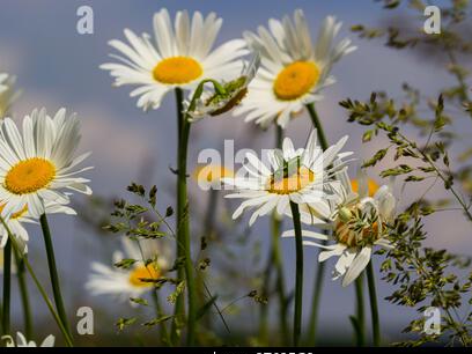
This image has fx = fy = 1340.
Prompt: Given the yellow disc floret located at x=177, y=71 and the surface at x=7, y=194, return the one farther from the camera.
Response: The yellow disc floret located at x=177, y=71 is more distant.

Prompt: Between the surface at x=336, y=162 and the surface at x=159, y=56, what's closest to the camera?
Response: Going with the surface at x=336, y=162.

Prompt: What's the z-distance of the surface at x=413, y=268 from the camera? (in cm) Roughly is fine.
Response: The depth is 32 centimeters.

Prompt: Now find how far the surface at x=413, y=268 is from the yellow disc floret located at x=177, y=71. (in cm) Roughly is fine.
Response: ~13 centimeters

